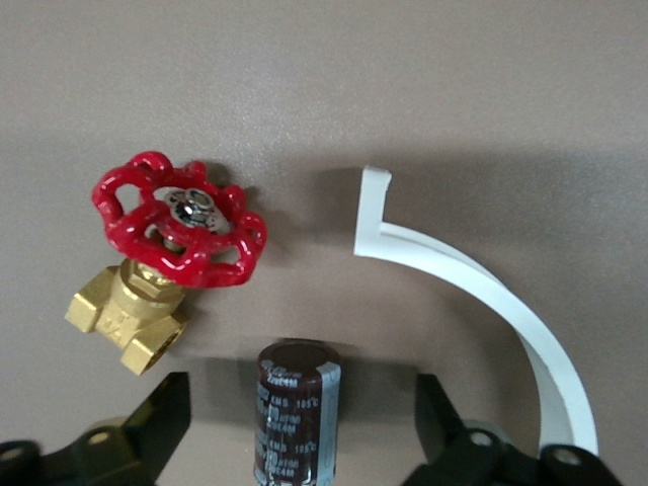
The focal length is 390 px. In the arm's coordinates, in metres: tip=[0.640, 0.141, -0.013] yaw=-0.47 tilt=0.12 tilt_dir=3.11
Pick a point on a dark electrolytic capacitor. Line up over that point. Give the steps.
Dark electrolytic capacitor: at (297, 410)
Spot straight below the gripper: (302, 395)
Offset right in the picture ≈ 0.004 m
Offset up in the picture ≈ 0.016 m, after correcting for the viewing angle (in raw pixels, the point is below the landing spot)
Picture right, in the arm's axes = (cos(yaw), sin(yaw)) = (cos(-0.47), sin(-0.47)) = (0.892, -0.453)
Picture up, in the arm's axes = (-sin(yaw), cos(yaw)) = (0.453, 0.892)
Move = offset right * picture right + offset up * picture up = 0.004 * (0.892, -0.453) + 0.016 * (0.453, 0.892) = (0.011, 0.012) m
Target = tip + move = (0.640, 0.141) + (0.011, 0.012) = (0.651, 0.153) m
Distance to move = sqrt(0.011^2 + 0.012^2) = 0.016 m
Lined up already (within 0.02 m)? 0.016 < 0.02, so yes
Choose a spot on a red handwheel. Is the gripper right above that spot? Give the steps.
Red handwheel: at (177, 218)
Spot straight below the gripper: (302, 395)
Offset right in the picture ≈ -0.026 m
Offset up in the picture ≈ 0.078 m
Picture right, in the arm's axes = (cos(yaw), sin(yaw)) = (cos(-0.47), sin(-0.47)) = (0.892, -0.453)
Picture up, in the arm's axes = (-sin(yaw), cos(yaw)) = (0.453, 0.892)
Move = offset right * picture right + offset up * picture up = -0.026 * (0.892, -0.453) + 0.078 * (0.453, 0.892) = (0.012, 0.081) m
Target = tip + move = (0.640, 0.141) + (0.012, 0.081) = (0.652, 0.222) m
Distance to move = sqrt(0.012^2 + 0.081^2) = 0.082 m
Lined up (within 0.02 m)? 0.082 >= 0.02, so no
